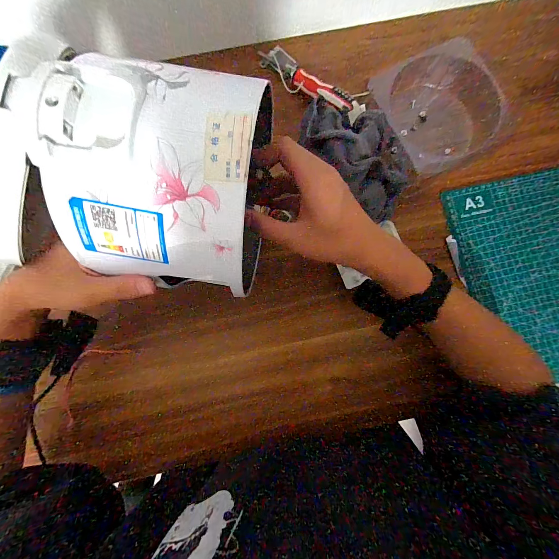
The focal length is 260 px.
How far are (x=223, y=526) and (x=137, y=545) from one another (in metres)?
0.120

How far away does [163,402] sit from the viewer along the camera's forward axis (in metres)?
0.332

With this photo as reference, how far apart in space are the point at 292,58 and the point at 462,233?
378 millimetres

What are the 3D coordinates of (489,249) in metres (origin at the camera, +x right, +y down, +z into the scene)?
(0.306, -0.044, 0.383)

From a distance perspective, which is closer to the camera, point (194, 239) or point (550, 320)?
point (194, 239)

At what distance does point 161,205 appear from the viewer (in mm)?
183

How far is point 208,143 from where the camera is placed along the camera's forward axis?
0.567ft

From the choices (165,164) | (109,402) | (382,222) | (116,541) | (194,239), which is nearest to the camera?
(165,164)

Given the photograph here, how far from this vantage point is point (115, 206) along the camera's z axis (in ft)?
0.604

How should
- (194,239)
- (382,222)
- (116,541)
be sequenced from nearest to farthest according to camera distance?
(194,239), (116,541), (382,222)

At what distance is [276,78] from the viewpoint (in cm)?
39.4

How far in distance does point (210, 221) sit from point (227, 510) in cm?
24.5

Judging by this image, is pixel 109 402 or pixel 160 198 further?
pixel 109 402

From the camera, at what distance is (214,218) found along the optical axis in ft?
0.608

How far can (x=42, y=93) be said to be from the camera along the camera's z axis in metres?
0.162

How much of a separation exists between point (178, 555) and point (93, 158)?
296 mm

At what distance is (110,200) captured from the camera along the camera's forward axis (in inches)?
7.20

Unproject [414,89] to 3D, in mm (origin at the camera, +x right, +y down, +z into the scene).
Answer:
(210, -295, 407)

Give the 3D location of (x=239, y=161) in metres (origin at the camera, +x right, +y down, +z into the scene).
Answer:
(-0.026, -0.078, 0.173)

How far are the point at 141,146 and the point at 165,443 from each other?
32.5 centimetres

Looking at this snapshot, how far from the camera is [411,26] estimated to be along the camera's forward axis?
0.427m

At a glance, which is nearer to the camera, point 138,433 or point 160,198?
point 160,198

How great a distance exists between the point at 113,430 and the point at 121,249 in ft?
0.743
